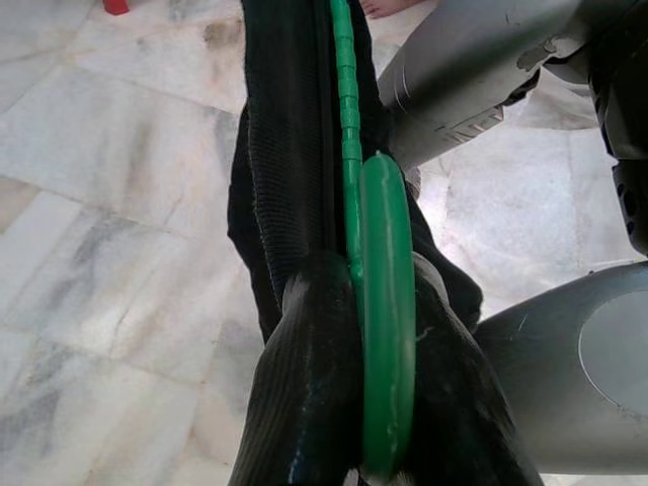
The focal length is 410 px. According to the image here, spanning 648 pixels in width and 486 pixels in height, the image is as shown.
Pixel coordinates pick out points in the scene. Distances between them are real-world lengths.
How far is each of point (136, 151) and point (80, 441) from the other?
0.614m

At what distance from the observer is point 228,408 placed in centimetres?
77.4

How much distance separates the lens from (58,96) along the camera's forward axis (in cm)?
99.2

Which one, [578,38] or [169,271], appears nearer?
[578,38]

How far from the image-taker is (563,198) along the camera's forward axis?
0.914 meters

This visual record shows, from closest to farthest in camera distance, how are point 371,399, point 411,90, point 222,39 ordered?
point 371,399, point 411,90, point 222,39

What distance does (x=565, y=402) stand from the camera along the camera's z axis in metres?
0.205

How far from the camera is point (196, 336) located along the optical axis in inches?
32.07

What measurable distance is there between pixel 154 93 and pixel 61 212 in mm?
352

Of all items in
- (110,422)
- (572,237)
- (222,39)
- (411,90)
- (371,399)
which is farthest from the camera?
(222,39)

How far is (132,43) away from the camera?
3.407ft

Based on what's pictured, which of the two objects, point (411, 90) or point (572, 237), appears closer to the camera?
point (411, 90)

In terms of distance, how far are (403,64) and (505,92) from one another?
3.13 inches

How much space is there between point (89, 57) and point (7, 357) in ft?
2.406

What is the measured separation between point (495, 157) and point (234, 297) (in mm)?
668

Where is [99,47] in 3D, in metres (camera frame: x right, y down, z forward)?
(-0.582, -0.497, 1.037)

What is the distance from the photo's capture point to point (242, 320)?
823mm

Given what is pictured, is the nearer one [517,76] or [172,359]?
[517,76]

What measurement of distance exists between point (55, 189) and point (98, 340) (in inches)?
14.46

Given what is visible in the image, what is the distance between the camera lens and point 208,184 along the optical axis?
0.914 m

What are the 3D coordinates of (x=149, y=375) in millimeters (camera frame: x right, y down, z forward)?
(-348, 262, 795)

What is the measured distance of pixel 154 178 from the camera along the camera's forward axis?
922 mm

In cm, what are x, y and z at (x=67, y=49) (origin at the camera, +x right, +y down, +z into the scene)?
(-66.4, -49.1, 103.6)
